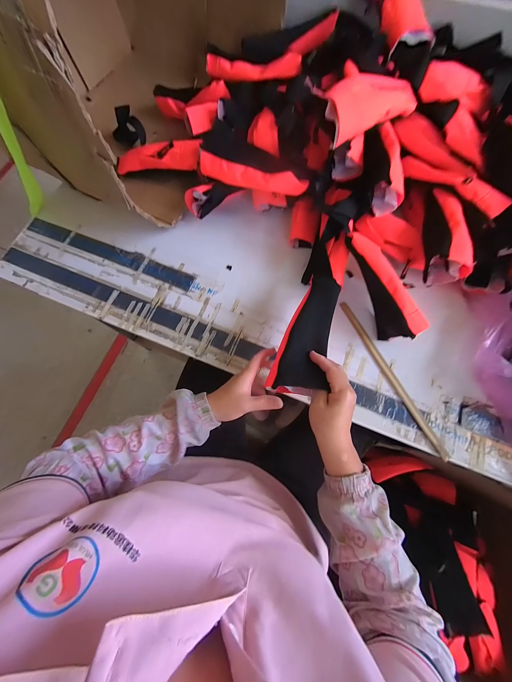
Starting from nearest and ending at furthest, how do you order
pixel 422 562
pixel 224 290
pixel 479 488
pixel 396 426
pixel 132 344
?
pixel 396 426, pixel 224 290, pixel 422 562, pixel 479 488, pixel 132 344

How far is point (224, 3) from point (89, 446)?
0.976 meters

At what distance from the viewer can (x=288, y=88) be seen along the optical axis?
49.0 centimetres

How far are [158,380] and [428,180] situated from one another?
3.986 ft

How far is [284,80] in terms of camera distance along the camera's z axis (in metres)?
0.491

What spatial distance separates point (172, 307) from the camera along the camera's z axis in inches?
20.86

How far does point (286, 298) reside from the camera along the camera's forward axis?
0.530 meters

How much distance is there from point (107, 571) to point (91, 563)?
0.014 meters

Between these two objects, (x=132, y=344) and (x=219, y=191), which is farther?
(x=132, y=344)

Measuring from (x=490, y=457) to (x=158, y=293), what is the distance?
71.6 cm

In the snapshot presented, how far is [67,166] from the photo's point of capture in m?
0.490

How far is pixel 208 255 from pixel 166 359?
2.637 ft

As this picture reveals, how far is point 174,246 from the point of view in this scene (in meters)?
0.571

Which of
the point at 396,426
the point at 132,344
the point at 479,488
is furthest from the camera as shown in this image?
the point at 132,344

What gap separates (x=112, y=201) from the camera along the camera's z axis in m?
0.564

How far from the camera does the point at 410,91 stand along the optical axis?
448mm

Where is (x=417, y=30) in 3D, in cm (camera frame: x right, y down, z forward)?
(30.9, -59.4, 46.2)

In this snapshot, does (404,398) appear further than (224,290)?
No

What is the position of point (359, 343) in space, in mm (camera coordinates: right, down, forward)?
(211, 6, 496)

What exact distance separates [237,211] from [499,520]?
1144mm

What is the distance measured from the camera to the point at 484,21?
1.658ft

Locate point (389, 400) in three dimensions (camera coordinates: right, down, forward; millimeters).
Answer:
(256, 114, 464)

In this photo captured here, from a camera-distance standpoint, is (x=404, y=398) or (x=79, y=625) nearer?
(x=79, y=625)
